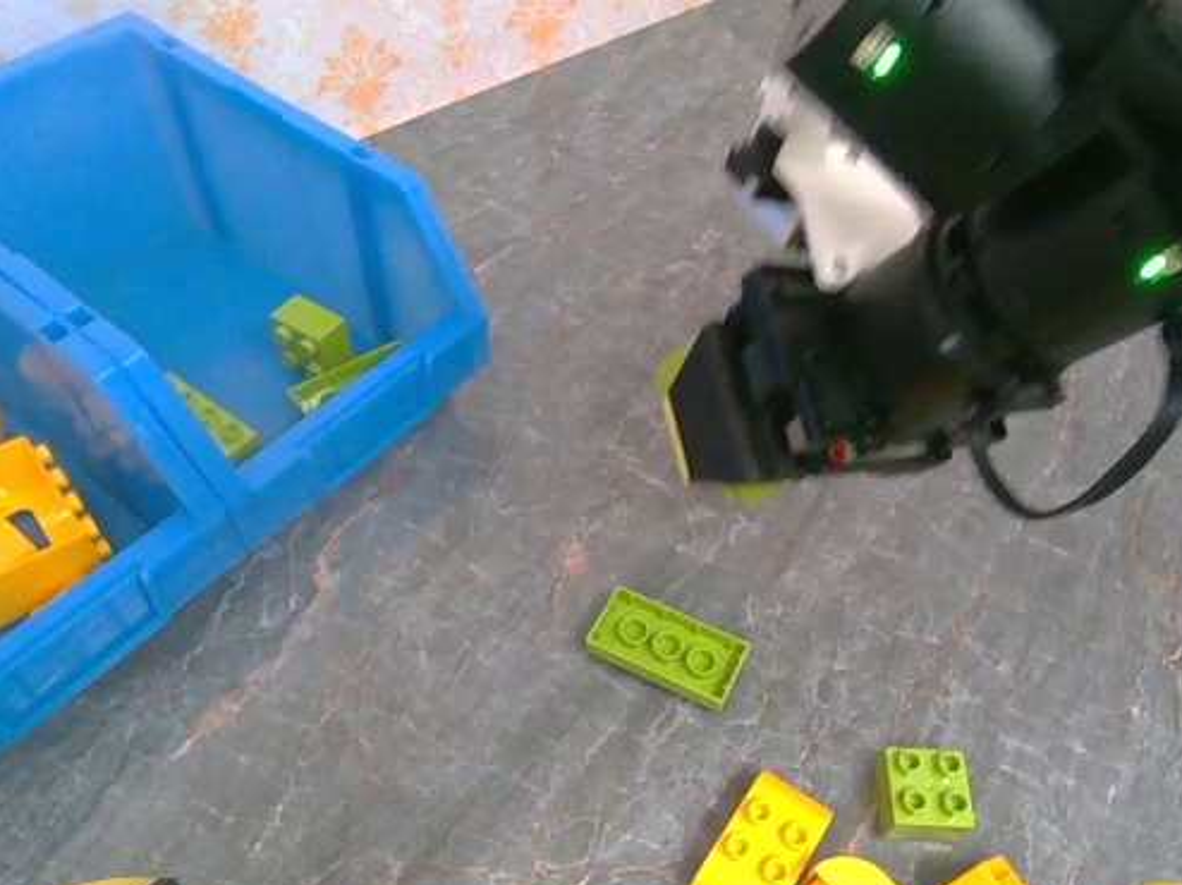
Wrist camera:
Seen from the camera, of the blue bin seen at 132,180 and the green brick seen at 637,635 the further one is the blue bin.
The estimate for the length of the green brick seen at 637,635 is 6 cm.
